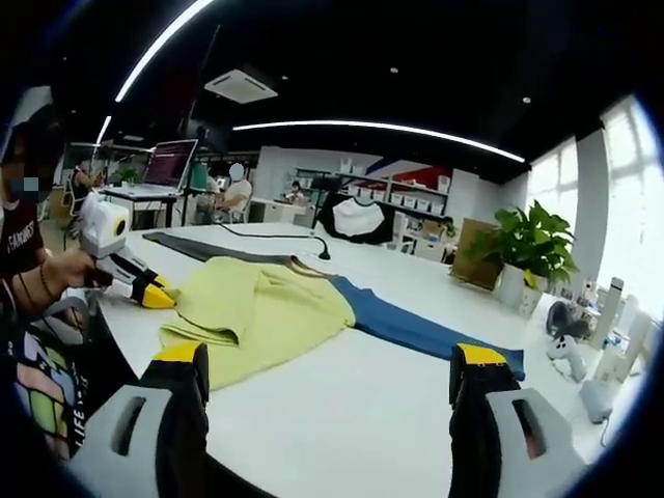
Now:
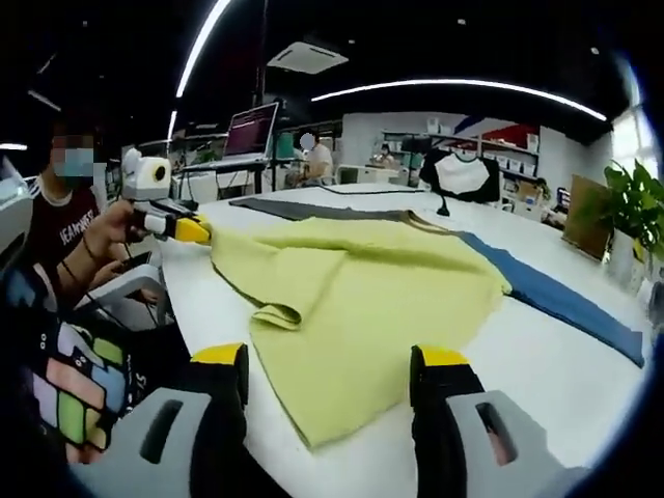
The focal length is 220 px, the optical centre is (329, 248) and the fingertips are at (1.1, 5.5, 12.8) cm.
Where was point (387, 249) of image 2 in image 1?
[266, 288]
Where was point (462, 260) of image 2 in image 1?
[320, 300]
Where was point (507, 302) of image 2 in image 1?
[347, 333]
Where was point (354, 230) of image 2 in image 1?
[244, 271]
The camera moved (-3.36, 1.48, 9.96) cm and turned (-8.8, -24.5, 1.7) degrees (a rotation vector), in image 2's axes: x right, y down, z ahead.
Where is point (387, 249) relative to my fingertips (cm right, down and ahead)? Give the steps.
Same point in image 1: (266, 288)
Lens distortion: too large to triangulate
Depth ≈ 25.7 cm
Right of the camera ≈ 7.0 cm
Down from the camera ≈ 0.1 cm
Offset = (right, down, depth) - fingertips = (7.0, 0.1, 25.7) - (1.1, 5.5, 12.8) = (5.9, -5.4, 12.9) cm
Between the fingers? no
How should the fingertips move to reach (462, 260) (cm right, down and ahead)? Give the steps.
Same point in image 1: (320, 300)
Lens distortion: too large to triangulate
Depth ≈ 24.7 cm
Right of the camera ≈ 17.2 cm
Down from the camera ≈ 1.6 cm
Offset = (right, down, depth) - fingertips = (17.2, 1.6, 24.7) - (1.1, 5.5, 12.8) = (16.1, -3.9, 11.9) cm
Between the fingers? no
